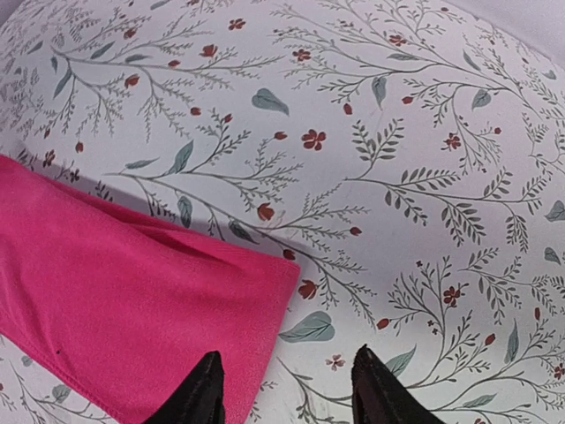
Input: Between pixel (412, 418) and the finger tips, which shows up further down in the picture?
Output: pixel (412, 418)
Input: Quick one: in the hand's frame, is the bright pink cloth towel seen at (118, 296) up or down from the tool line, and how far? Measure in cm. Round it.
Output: 4 down
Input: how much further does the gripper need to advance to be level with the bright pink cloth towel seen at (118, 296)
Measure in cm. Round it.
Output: 7
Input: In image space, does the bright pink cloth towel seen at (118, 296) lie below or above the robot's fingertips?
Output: above
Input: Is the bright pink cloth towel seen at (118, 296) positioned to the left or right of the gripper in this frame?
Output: left
